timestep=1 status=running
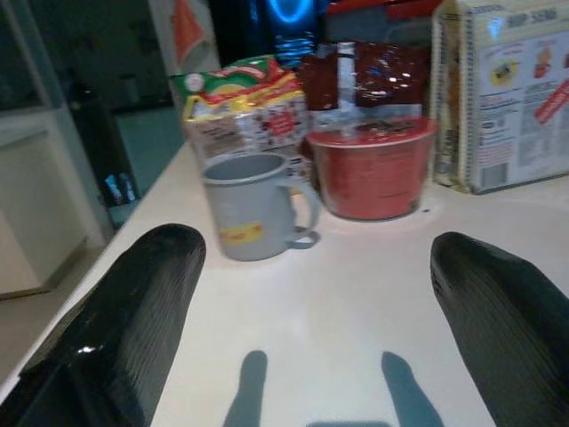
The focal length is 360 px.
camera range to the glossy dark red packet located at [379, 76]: 40.5 centimetres
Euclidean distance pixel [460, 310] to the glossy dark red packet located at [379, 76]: 37.0 centimetres
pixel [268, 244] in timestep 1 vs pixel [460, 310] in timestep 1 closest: Pixel [460, 310] in timestep 1
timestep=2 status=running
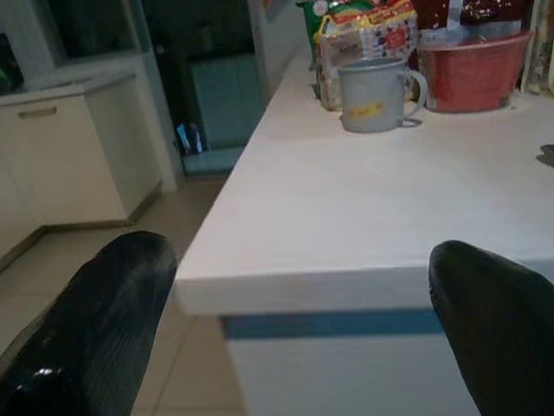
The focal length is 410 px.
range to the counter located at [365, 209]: 32.7 centimetres
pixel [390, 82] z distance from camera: 47.8 centimetres
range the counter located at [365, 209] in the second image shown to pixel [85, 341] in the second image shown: 28.5 centimetres
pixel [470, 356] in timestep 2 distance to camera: 8.2 centimetres
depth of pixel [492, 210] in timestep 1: 35.0 centimetres
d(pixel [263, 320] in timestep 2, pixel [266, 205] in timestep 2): 11.2 centimetres
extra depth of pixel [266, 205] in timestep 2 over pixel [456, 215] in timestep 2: 6.8 centimetres
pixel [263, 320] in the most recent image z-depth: 29.1 centimetres
